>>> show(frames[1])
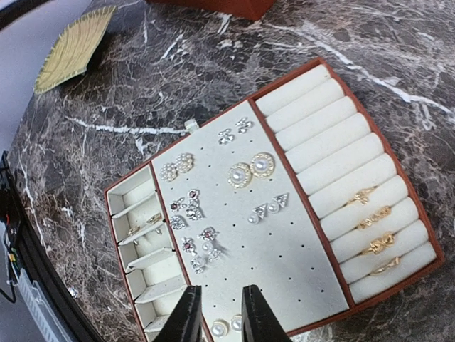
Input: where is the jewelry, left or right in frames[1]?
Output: Right
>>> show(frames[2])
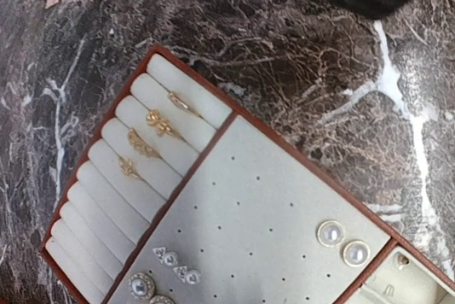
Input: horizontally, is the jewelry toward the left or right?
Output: Left
